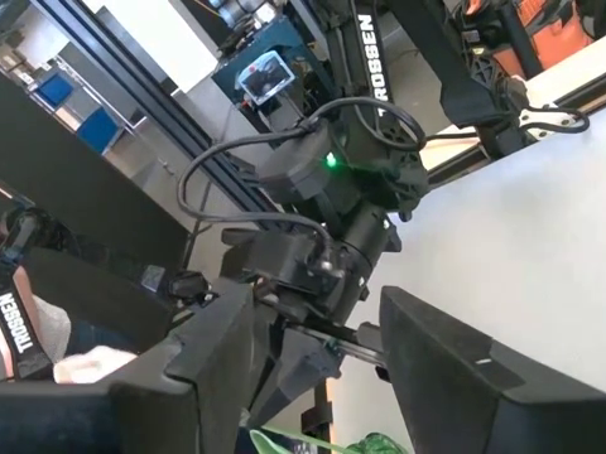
Distance from camera to the point at x=434, y=98: does it exceed 500 centimeters? Format: JSON
Answer:
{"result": false}
What's the range from the camera to the point at x=338, y=328? (in centimeters) Format: JSON
Answer:
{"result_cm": 31}
Pick the nearer of the point at x=347, y=304 and the point at x=504, y=351. Format: JSON
Answer:
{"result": "point at x=504, y=351"}
For the point at x=547, y=54 and the point at x=37, y=35, which is farther from the camera? Format: JSON
Answer:
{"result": "point at x=37, y=35"}
camera to the point at x=76, y=116 distance pls
(in centimeters) Format: JSON
Answer:
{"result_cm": 338}
Roughly how far is the point at x=547, y=54 from the point at x=338, y=328 in the actual scene? (in centimeters) Format: JSON
Answer:
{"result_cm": 183}
How far off is the point at x=76, y=116 from the point at x=347, y=304? (in centimeters) Format: JSON
Answer:
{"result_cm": 378}
